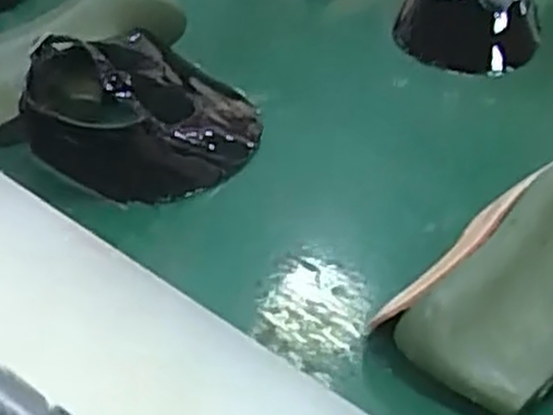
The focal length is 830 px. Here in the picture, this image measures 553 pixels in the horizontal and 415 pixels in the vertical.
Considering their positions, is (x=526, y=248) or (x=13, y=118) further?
(x=13, y=118)

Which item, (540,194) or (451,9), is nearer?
(540,194)

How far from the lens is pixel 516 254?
479 millimetres

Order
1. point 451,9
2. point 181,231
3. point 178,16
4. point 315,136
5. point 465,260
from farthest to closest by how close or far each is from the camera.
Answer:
point 451,9, point 178,16, point 315,136, point 181,231, point 465,260

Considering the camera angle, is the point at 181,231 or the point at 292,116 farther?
the point at 292,116

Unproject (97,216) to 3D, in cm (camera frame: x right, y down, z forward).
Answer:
(-12.7, 0.6, 58.2)

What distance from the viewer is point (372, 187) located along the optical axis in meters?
0.612

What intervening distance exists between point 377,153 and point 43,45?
10.27 inches

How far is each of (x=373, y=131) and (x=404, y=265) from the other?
125 mm

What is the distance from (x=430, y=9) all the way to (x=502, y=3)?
0.076 meters

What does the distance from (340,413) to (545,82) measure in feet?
1.590

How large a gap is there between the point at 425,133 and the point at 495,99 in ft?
0.340

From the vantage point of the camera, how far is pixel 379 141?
0.641 m

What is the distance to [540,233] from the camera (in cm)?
49.3

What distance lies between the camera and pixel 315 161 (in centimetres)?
62.8

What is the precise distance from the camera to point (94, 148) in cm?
60.7

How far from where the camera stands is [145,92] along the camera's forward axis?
0.637 m

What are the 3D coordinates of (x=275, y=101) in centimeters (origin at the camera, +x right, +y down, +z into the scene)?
(-0.1, -9.1, 71.4)

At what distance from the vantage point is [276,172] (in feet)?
2.039

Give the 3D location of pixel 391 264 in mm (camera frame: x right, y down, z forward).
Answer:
(80, 40, 579)

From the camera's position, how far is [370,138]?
0.648 meters

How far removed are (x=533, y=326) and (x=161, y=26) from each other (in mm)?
412

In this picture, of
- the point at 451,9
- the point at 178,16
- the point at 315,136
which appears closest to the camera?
the point at 315,136
